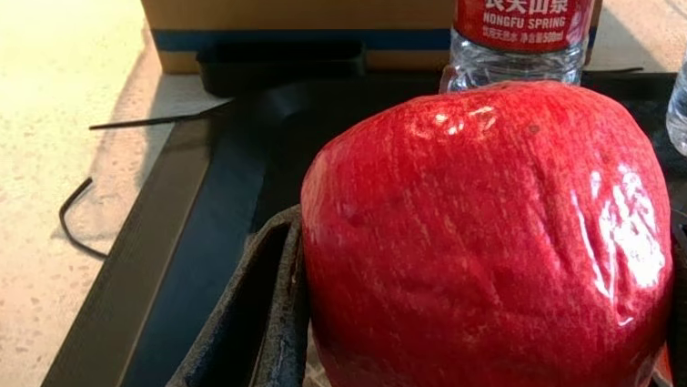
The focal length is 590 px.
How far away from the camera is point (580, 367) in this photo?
0.078 m

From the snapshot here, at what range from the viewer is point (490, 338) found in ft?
0.260

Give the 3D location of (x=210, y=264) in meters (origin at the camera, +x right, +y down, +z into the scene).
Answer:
(-0.052, 0.029, 0.242)

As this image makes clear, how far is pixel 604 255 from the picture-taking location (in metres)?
0.080

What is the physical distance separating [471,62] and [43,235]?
8.63 inches

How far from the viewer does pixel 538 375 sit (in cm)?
7.9

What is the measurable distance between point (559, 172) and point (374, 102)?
0.906ft

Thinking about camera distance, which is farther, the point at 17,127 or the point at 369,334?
the point at 17,127

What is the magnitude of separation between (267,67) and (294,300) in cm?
29.2

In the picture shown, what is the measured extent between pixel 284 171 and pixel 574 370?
0.802 ft

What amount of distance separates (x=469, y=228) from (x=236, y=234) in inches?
7.67

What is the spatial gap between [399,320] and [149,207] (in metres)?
0.184

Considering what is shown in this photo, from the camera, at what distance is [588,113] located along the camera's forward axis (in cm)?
9.0

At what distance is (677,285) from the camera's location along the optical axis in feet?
0.289

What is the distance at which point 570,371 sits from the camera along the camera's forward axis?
7.8 cm

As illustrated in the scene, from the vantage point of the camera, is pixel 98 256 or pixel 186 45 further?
pixel 186 45

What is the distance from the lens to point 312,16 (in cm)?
37.6

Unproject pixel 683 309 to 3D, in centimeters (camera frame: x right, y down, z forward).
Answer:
(5.4, 1.8, 8.6)

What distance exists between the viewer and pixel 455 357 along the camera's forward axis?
8.1cm

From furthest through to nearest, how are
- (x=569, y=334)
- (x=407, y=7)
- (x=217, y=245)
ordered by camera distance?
(x=407, y=7) → (x=217, y=245) → (x=569, y=334)

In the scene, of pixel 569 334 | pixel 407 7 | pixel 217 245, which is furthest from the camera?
pixel 407 7

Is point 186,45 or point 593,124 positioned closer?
point 593,124

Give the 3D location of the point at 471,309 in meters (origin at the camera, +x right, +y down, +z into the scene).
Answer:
(0.018, 0.016, 0.080)
